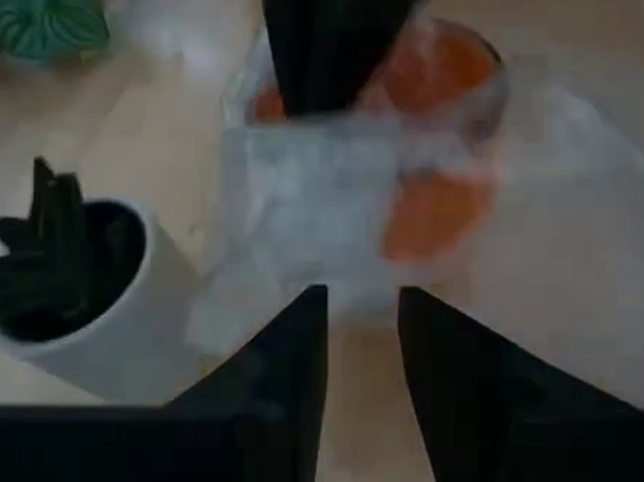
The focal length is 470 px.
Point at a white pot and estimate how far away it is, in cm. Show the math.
Location: (127, 358)
Edges: (71, 382), (177, 248)
Size in pixels = √((177 - 71)² + (382 - 248)²) = 171 px
True size ≈ 6.7 cm
Distance = focal length · true size / size in pixels = 470 · 6.7 / 171 = 18.4 cm
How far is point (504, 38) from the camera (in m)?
0.331
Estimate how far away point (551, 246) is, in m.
0.229
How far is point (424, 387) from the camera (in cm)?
8.8
